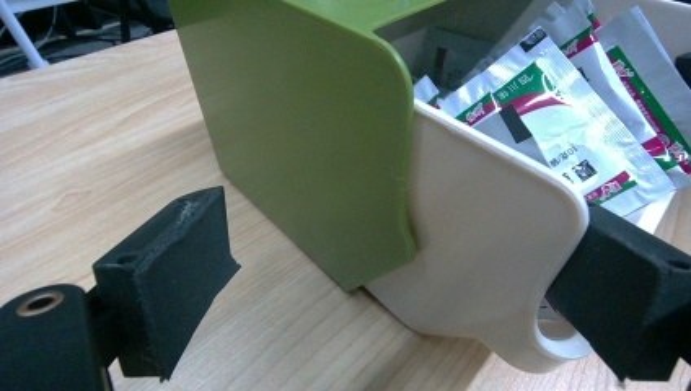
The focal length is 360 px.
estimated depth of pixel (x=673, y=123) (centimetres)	15
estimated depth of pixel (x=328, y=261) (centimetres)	17
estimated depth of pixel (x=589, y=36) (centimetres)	15
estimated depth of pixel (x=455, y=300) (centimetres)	11
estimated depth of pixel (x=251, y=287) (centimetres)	18
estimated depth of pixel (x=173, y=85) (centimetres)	30
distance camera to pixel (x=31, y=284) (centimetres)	18
